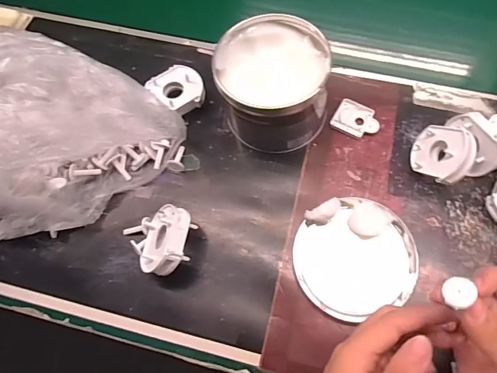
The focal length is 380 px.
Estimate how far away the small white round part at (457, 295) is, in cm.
24.9
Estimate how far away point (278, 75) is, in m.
0.41
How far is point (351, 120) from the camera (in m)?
0.48
